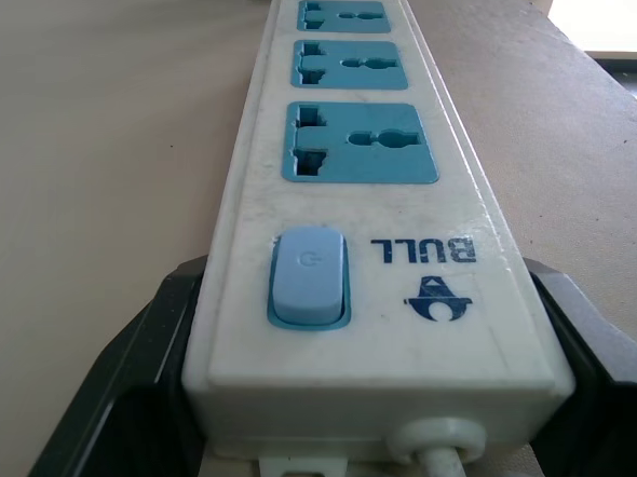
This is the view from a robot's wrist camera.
Q1. depth check: the surface at 133,256 vs the surface at 180,12, which is farther
A1. The surface at 180,12, it's more distant.

Q2. depth check: the surface at 533,117 vs the surface at 447,264, which is farther
A2. The surface at 533,117, it's more distant.

Q3. depth check: the surface at 171,60 vs the surface at 492,290, which is farther
A3. The surface at 171,60, it's more distant.

Q4. Camera-to-surface at 167,345 range in inches?
A4. I'd estimate 2.5 inches.

